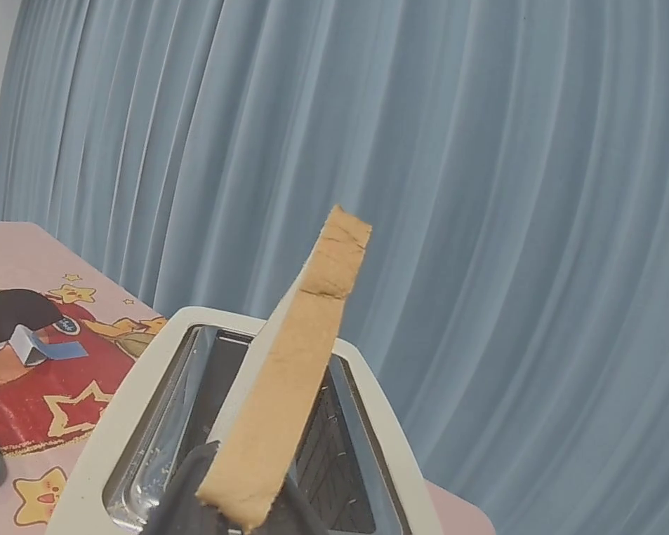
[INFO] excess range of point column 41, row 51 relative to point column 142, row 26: 526 mm
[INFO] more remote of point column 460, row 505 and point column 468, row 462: Point column 468, row 462
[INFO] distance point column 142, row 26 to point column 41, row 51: 1402 mm
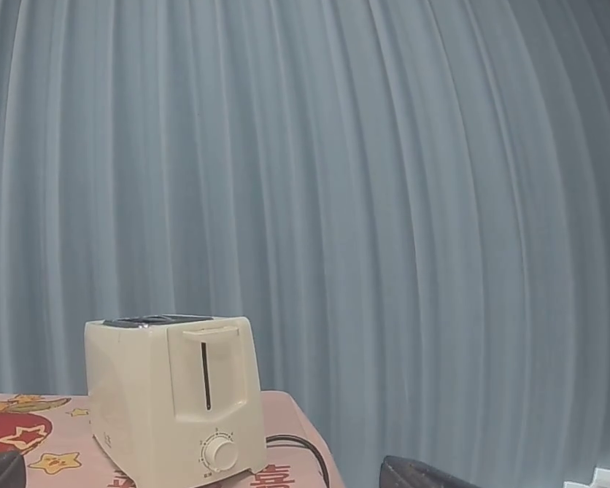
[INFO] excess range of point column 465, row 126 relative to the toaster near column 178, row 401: 1035 mm
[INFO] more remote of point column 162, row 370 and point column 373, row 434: Point column 373, row 434
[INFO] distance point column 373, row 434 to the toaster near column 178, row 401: 1071 mm
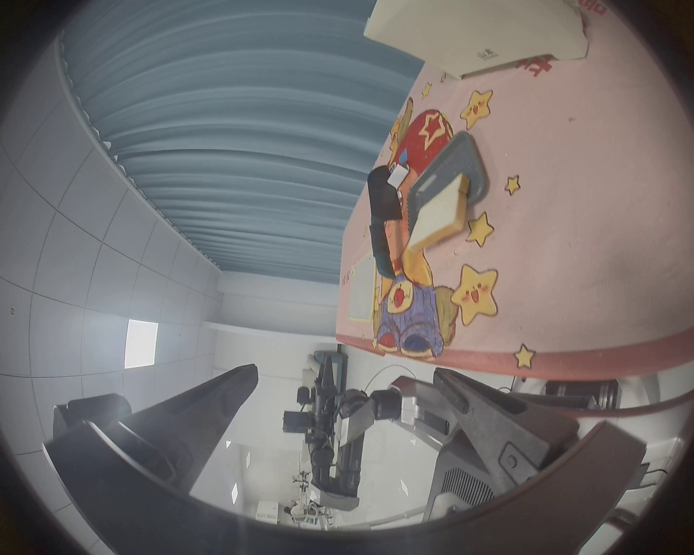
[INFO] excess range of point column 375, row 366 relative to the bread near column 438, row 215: 2106 mm
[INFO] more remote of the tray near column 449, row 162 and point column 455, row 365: The tray near column 449, row 162
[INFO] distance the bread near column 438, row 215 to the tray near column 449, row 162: 93 mm
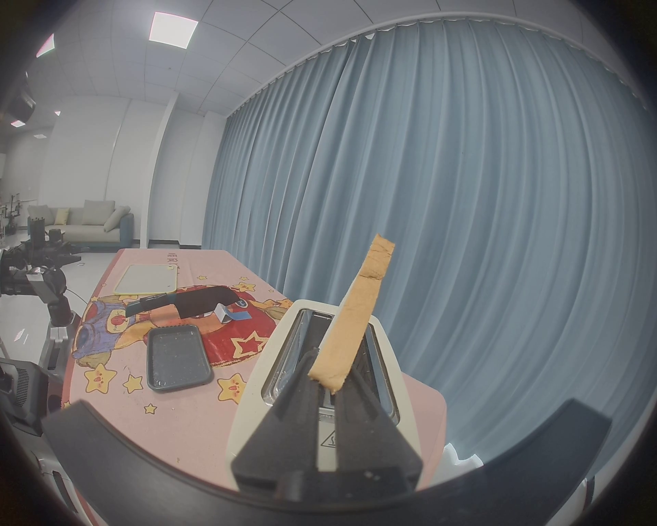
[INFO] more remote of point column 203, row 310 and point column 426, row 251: Point column 426, row 251
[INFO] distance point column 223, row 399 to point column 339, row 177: 1154 mm
